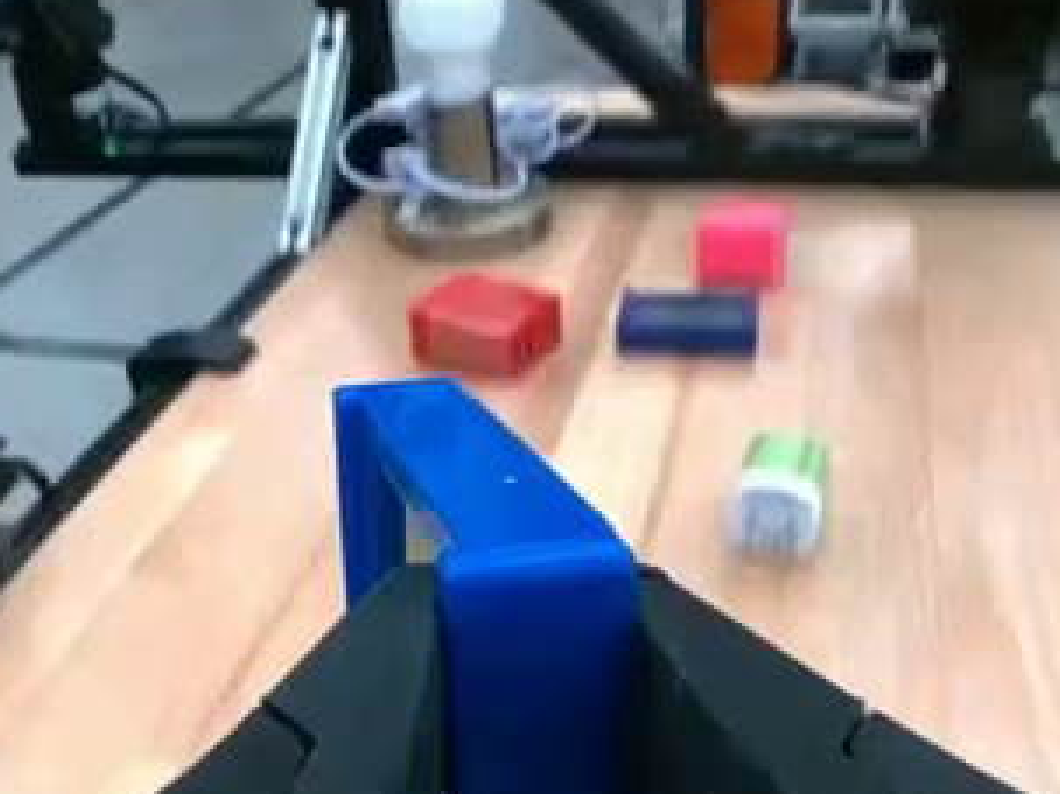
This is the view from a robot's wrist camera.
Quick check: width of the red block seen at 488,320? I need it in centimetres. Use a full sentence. To grasp the red block seen at 488,320, the gripper must open about 6.7 cm.
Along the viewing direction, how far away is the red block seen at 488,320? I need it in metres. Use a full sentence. The range from the camera to the red block seen at 488,320 is 0.503 m.
